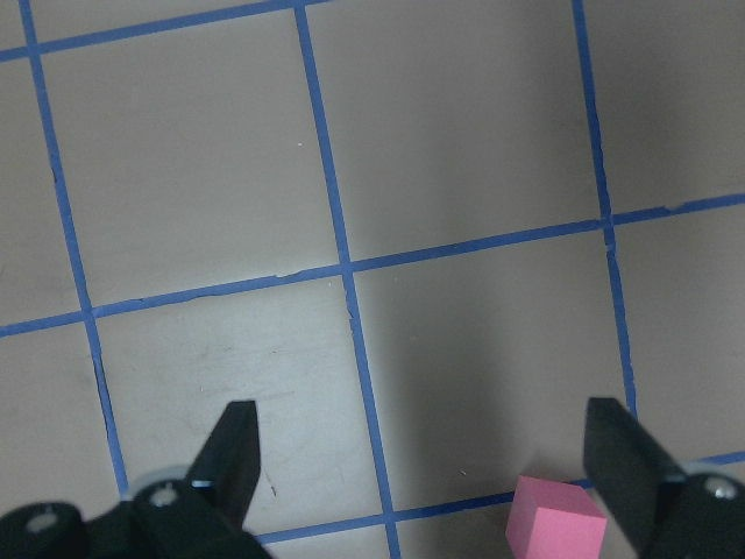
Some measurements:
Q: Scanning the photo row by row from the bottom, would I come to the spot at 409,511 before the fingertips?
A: Yes.
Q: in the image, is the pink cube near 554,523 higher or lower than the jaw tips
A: Lower.
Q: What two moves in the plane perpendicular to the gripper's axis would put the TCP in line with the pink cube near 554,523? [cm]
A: Right: 12.5cm / down: 21.9cm.
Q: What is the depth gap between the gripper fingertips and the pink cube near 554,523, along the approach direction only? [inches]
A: 9.9in.
